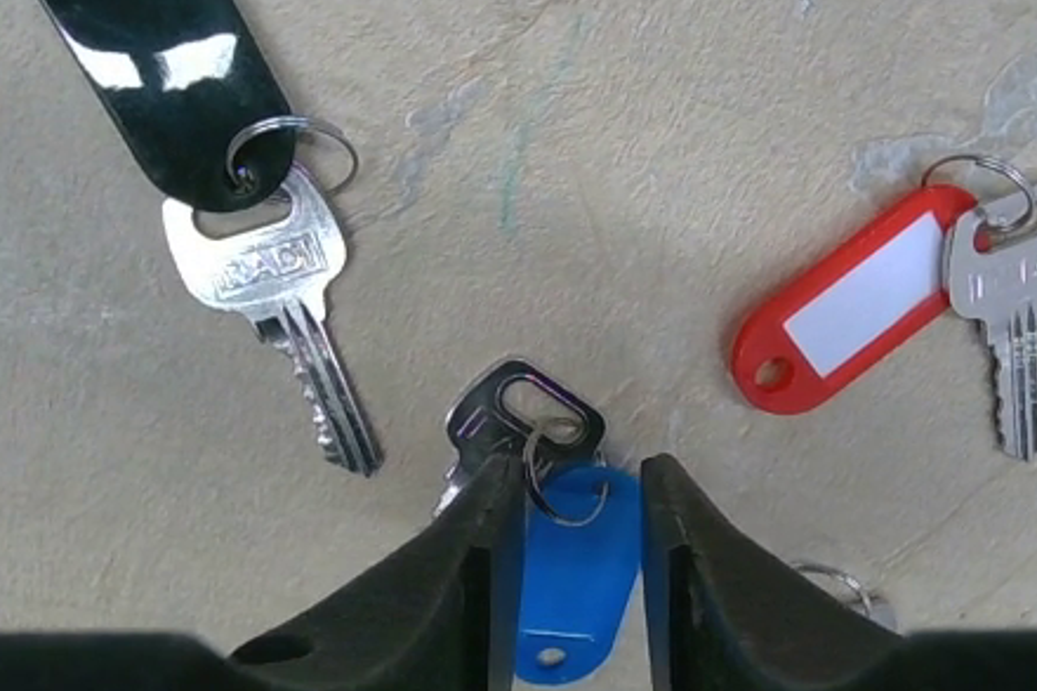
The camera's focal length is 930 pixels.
[request] If the picture were gradually cropped from its left side, which of the blue-tagged key @ x=580, y=569 or the red-tagged key @ x=859, y=303 would survive longer?
[reply] The red-tagged key
[request] To place a cup beside the red-tagged key @ x=859, y=303 on the side away from the blue-tagged key @ x=580, y=569, should it go right or left of the red-tagged key @ x=859, y=303 in the image?
[reply] Right
